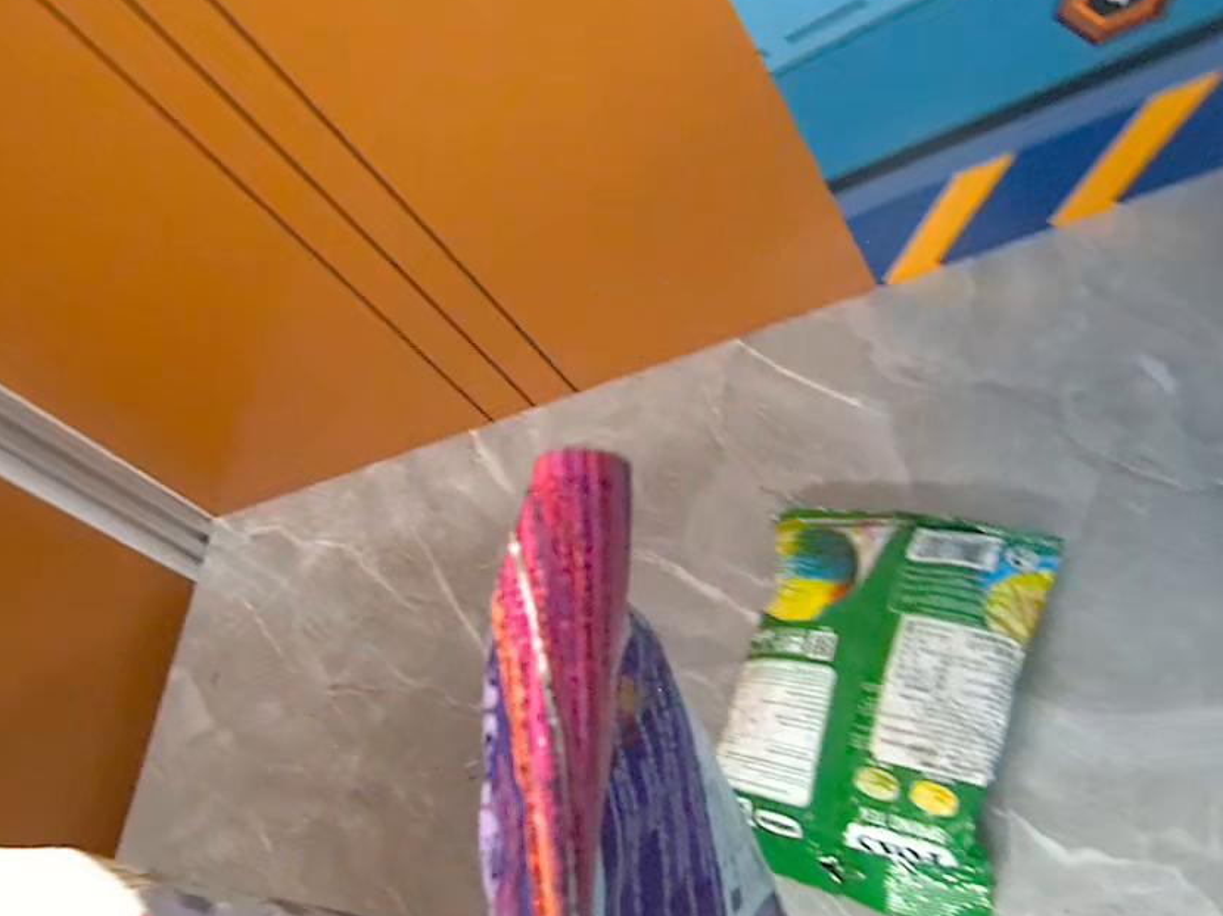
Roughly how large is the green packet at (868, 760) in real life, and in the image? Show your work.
True span ~ 15.7 cm
Endpoints: (843, 893), (917, 515)
Span in pixels = sqrt((917 - 843)**2 + (893 - 515)**2) = 385 px
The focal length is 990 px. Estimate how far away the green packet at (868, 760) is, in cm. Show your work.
Distance = focal length * true span / span in pixels = 990 * 15.7 / 385 = 40.4 cm
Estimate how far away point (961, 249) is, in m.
0.519
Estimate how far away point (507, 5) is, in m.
0.439
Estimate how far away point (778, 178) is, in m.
0.497
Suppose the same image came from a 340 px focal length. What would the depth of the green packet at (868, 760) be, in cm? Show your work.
Distance = focal length * true span / span in pixels = 340 * 15.7 / 385 = 13.9 cm
